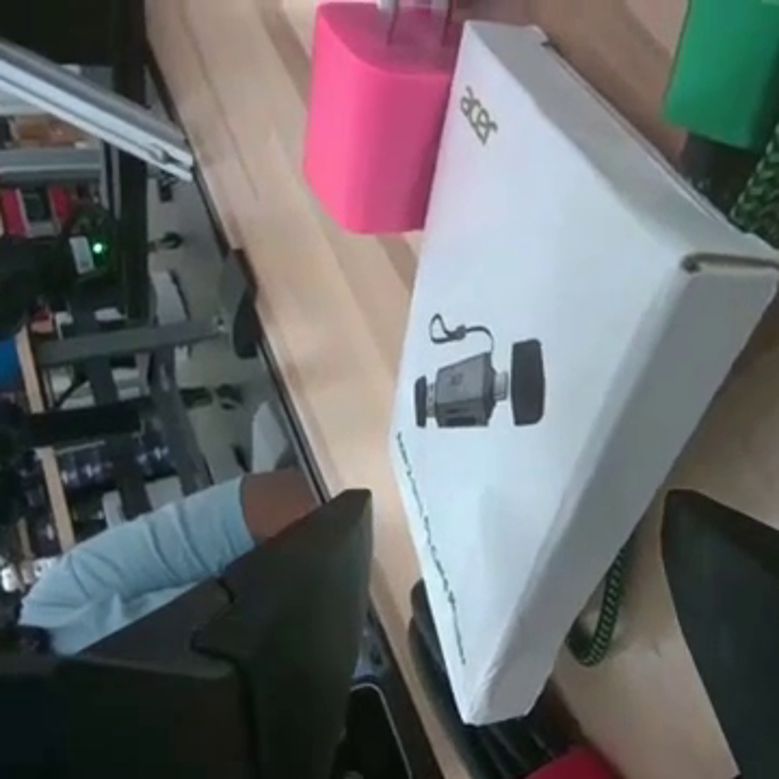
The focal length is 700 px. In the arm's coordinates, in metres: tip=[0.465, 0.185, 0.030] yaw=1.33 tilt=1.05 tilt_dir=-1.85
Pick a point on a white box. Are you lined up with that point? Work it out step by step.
White box: at (559, 412)
Where the gripper would land, going straight down: (543, 506)
Error right in the picture ≈ 0.003 m
Error up in the picture ≈ 0.017 m
Picture right, in the arm's axes = (cos(yaw), sin(yaw)) = (cos(1.33), sin(1.33)) = (0.238, 0.971)
Picture up, in the arm's axes = (-sin(yaw), cos(yaw)) = (-0.971, 0.238)
Move = error right · picture right + error up · picture up = 0.003 · (0.238, 0.971) + 0.017 · (-0.971, 0.238) = (-0.016, 0.007) m
Goal = tip + move = (0.465, 0.185) + (-0.016, 0.007) = (0.449, 0.192) m
Length of the move = √((-0.016)² + 0.007²) = 0.017 m
Lined up (within 0.02 m)? 0.017 < 0.02, so yes
